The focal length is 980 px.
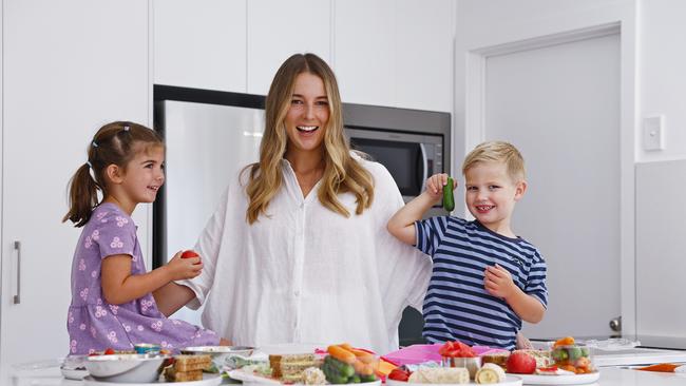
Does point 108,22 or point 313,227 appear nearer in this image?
point 313,227

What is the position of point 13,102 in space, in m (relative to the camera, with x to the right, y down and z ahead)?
(-1.06, -0.29, 3.14)

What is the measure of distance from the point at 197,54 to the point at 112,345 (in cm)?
170

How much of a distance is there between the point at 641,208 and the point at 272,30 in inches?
61.7

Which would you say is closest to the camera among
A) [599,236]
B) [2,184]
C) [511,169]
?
[511,169]

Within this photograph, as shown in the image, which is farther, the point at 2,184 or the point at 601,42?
the point at 601,42

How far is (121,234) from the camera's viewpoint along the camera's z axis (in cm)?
216

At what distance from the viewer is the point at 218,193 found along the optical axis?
3.53m

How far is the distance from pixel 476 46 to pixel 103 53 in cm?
172

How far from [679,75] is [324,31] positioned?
4.56ft

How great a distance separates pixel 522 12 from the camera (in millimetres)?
4152

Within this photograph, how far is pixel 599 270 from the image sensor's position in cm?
394

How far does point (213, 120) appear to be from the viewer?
353 cm

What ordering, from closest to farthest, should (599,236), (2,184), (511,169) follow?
(511,169) → (2,184) → (599,236)

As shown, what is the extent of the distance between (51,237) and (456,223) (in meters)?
1.53

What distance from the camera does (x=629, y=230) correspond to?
371cm

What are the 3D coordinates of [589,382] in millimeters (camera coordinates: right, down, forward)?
(393, 302, 1559)

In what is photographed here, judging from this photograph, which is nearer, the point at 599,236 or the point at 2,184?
the point at 2,184

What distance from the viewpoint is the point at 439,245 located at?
227 cm

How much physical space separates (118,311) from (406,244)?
2.25 ft

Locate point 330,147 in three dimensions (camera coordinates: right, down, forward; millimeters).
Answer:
(-28, -107, 2270)

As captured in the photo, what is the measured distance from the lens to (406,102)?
4.26 meters

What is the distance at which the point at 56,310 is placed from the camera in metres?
3.21
